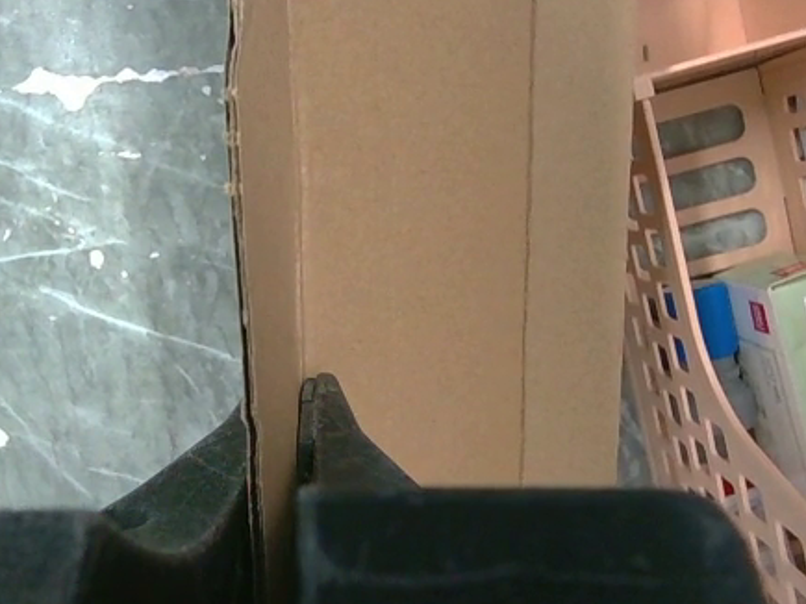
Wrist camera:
If one arm comes in from the left edge of the photo and another from the right, which arm is nearer to the green-and-white barcoded carton at (801, 310), right or left?
right
Which way should the green-and-white barcoded carton at (801, 310) slide to reach the nearer side edge of the photo, right or left?
right
